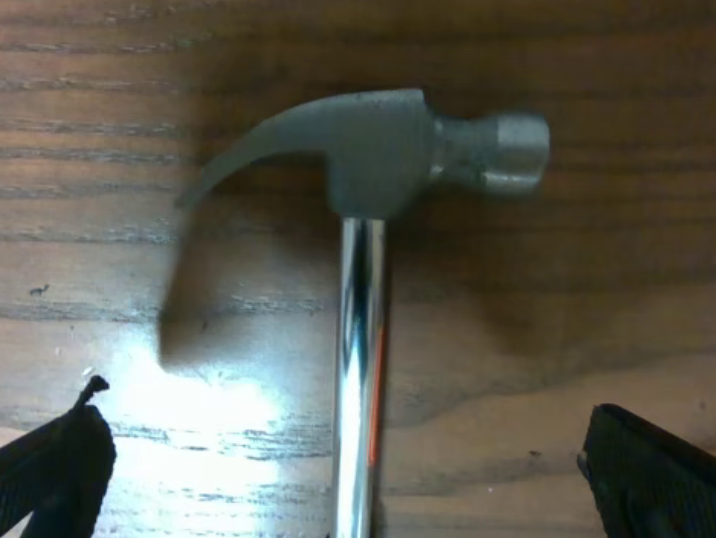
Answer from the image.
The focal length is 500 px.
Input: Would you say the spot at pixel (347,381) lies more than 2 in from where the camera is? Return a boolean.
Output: True
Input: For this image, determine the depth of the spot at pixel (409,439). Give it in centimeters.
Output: 11.9
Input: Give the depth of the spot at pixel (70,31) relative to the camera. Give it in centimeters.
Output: 9.4
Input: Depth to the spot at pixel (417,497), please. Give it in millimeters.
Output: 124
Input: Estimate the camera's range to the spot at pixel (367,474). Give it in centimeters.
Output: 11.8
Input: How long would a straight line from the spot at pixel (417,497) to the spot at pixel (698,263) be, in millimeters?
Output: 84
